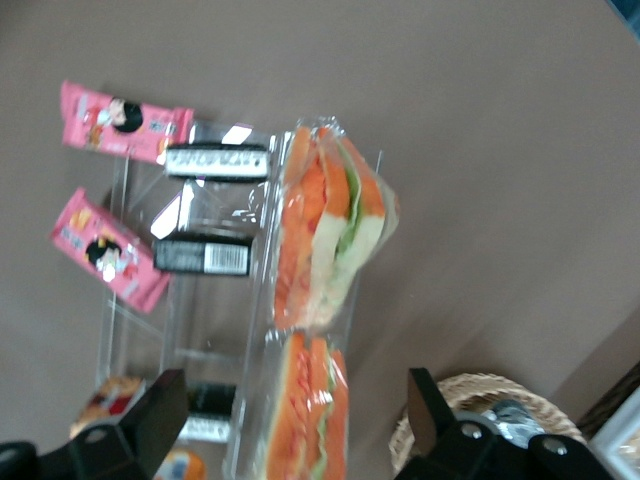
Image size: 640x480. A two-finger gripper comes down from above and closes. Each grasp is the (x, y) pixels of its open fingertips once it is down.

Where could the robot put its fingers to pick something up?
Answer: [[210, 279], [212, 218]]

